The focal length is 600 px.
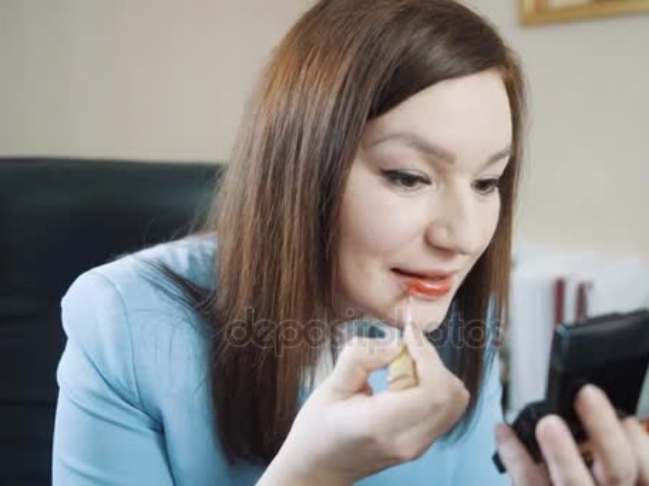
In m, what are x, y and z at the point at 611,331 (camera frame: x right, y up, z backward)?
(0.15, -0.05, -0.31)

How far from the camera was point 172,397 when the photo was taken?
483 millimetres

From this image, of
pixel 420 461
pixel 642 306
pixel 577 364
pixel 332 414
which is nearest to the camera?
pixel 577 364

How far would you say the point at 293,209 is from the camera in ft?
1.46

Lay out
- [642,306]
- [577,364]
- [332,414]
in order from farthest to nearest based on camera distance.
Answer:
[642,306]
[332,414]
[577,364]

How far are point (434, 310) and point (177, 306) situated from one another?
0.69 ft

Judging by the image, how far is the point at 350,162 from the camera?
0.41 metres

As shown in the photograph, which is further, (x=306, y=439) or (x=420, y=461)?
(x=420, y=461)

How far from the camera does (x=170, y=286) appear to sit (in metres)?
0.51

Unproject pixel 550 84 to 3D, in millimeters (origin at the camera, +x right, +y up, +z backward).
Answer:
(378, 266, -985)

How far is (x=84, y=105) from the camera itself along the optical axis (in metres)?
0.69

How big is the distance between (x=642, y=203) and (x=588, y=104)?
7.1 inches

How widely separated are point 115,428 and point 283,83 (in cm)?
28

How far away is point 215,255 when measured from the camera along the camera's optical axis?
53cm

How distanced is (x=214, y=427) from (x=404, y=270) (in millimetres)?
204

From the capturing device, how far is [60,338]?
593 millimetres

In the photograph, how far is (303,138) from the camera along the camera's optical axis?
1.41ft

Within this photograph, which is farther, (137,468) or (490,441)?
(490,441)

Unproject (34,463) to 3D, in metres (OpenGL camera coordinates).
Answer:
(-0.27, -0.21, -0.59)

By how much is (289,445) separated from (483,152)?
9.1 inches

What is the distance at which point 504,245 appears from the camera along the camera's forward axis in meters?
0.56

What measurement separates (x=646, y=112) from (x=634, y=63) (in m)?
0.08

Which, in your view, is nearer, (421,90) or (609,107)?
(421,90)
